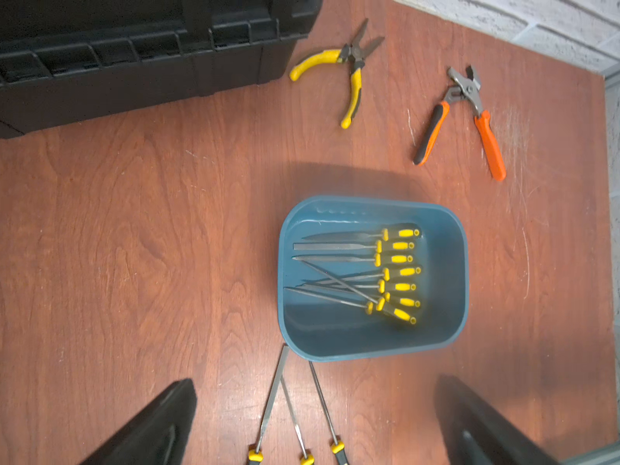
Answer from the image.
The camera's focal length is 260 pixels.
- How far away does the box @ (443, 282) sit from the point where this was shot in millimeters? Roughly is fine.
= 355
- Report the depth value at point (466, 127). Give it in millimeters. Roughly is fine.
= 434
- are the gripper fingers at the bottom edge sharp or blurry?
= blurry and out of focus
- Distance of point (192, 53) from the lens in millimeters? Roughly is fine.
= 223
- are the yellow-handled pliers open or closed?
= the yellow-handled pliers are open.
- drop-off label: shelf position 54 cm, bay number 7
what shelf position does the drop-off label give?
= 54 cm
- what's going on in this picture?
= it's a top-down view of a wooden surface with a blue bin of small yellow-handled files, a few more files below it, two pairs of pliers and part of a black case.
